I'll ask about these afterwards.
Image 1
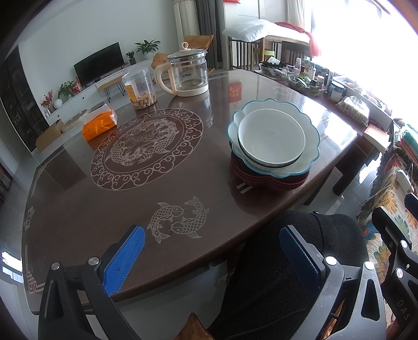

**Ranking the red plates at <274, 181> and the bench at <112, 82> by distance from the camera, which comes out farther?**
Between the red plates at <274, 181> and the bench at <112, 82>, the greater distance from the camera belongs to the bench.

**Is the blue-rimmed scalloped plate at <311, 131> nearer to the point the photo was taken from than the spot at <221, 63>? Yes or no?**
Yes

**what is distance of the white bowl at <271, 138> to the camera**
The white bowl at <271, 138> has a depth from the camera of 24.9cm.

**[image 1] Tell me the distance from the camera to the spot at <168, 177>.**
The spot at <168, 177> appears at a camera distance of 33.3cm.

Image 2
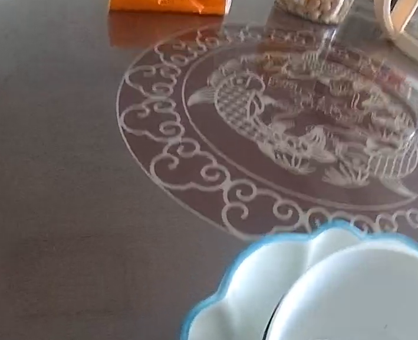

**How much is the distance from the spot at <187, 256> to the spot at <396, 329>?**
Measured in 3D, the distance from the spot at <187, 256> to the spot at <396, 329> is 12.3cm.

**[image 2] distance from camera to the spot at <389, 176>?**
The spot at <389, 176> lies at roughly 28.2cm from the camera.

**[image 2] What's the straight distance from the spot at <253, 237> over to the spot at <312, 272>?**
The estimated distance from the spot at <312, 272> to the spot at <253, 237> is 10.4cm.

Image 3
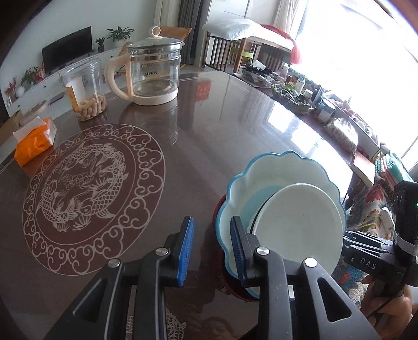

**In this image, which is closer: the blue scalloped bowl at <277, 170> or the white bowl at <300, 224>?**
Depth-wise, of the blue scalloped bowl at <277, 170> and the white bowl at <300, 224>, the nearer is the white bowl.

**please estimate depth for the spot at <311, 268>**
The range from the camera to the spot at <311, 268> is 6.0cm.

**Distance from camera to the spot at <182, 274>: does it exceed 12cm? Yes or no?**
No

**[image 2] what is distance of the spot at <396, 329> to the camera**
Seen from the camera, the spot at <396, 329> lies at a depth of 12.5cm.

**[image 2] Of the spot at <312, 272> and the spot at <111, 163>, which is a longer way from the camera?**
Comparing the spot at <111, 163> and the spot at <312, 272>, the more distant object is the spot at <111, 163>.

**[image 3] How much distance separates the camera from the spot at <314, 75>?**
The spot at <314, 75> is at a depth of 191.0cm.

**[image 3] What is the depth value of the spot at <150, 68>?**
The range from the camera to the spot at <150, 68> is 30.5cm.

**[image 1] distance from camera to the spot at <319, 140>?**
The camera sees the spot at <319, 140> at a depth of 24.3cm.

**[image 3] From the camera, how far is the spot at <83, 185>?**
The spot at <83, 185> is at a depth of 22.3cm.

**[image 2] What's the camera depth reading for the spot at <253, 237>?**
From where the picture was taken, the spot at <253, 237> is about 22.2cm away.

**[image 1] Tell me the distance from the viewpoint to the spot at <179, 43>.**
Seen from the camera, the spot at <179, 43> lies at a depth of 199.0cm.

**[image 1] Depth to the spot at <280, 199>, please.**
In camera coordinates, the spot at <280, 199> has a depth of 28.1cm.

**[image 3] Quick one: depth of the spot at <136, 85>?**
The spot at <136, 85> lies at roughly 33.8cm from the camera.

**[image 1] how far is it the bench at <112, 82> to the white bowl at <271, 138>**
Straight-line distance, the bench at <112, 82> to the white bowl at <271, 138>: 267.8cm.

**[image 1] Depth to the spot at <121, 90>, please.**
The camera's distance to the spot at <121, 90> comes out to 206.0cm.

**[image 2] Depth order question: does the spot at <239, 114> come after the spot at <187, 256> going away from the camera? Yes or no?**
Yes

